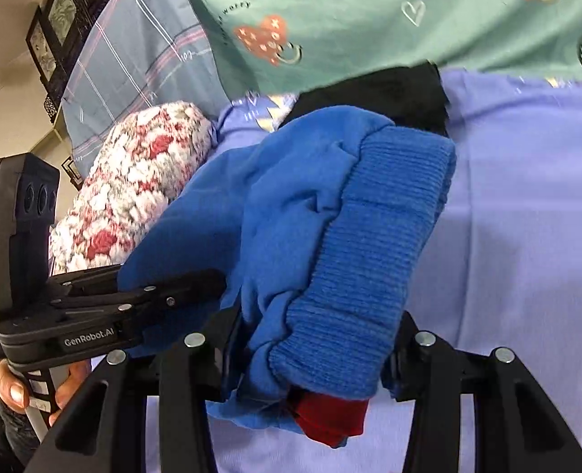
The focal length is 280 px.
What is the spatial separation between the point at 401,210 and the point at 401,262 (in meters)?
0.017

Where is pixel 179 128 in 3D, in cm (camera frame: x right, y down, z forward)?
(-28.4, -26.3, 61.8)

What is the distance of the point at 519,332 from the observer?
0.170m

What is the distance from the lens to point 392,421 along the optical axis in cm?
18.1

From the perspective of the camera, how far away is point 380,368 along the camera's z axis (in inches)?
2.87

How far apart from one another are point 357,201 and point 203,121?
0.686 meters

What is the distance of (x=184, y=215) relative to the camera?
6.73 inches

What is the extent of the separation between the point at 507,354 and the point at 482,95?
434mm

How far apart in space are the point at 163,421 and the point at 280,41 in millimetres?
652

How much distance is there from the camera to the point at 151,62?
0.660m

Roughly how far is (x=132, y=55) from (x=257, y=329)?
1.002m

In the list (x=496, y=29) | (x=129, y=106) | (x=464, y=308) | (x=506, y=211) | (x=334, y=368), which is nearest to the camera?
(x=334, y=368)

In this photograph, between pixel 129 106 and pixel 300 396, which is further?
pixel 129 106

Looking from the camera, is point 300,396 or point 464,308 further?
point 464,308

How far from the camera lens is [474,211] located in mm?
264

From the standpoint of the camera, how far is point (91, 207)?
0.568 metres

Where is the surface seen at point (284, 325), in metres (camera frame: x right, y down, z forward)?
(-0.002, 0.028, 0.086)

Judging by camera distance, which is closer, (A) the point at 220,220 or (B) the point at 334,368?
(B) the point at 334,368

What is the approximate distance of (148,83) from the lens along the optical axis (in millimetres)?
710

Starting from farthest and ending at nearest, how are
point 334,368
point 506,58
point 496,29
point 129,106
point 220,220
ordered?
point 129,106 → point 506,58 → point 496,29 → point 220,220 → point 334,368

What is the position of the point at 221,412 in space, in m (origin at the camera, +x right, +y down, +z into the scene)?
(-0.031, 0.075, 0.099)

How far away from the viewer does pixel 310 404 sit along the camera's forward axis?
92 mm

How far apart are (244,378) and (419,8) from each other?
1.842 ft
